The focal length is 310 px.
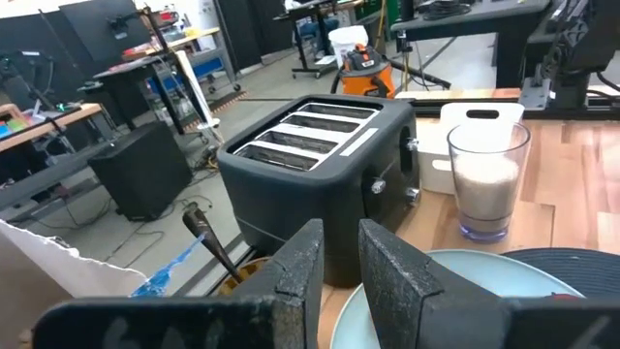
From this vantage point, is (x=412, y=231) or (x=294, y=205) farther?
(x=412, y=231)

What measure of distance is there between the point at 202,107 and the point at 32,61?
143.8cm

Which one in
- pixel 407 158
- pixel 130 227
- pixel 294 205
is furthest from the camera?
pixel 130 227

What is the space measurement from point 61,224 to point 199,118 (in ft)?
5.509

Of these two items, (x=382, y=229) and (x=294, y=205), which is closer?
(x=382, y=229)

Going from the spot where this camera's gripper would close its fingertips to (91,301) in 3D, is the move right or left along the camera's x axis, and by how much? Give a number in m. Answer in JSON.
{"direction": "left", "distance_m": 0.036}

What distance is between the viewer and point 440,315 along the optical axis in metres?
0.051

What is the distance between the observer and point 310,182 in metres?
0.333

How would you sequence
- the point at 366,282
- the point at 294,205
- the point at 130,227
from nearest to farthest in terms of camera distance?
the point at 366,282 < the point at 294,205 < the point at 130,227

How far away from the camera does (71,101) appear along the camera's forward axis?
2662 millimetres

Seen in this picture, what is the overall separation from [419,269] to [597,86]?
83.2 centimetres

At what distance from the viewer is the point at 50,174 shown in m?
2.233

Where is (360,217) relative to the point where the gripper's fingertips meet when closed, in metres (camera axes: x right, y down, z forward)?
(0.046, 0.028, 0.257)

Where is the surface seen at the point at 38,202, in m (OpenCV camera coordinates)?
(-2.224, 0.198, 2.515)

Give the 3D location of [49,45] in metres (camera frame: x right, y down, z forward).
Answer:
(-2.120, -1.067, 2.505)

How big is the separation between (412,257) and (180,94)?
3925mm

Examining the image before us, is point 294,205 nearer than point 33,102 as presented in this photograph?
Yes

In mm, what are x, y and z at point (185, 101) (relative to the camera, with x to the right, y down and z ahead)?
(-1460, -874, 3586)

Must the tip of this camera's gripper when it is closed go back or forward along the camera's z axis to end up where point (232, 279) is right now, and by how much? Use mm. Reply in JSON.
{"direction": "forward", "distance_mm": 202}

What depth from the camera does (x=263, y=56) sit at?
18.370ft

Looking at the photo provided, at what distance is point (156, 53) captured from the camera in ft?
9.341

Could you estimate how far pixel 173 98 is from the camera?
354.0 centimetres

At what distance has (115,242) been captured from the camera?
2137 mm

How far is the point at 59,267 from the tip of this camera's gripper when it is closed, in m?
0.144

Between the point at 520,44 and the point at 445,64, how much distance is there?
2791 mm

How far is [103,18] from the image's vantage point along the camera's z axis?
99.19 inches

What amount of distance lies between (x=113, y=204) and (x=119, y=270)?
9.853 feet
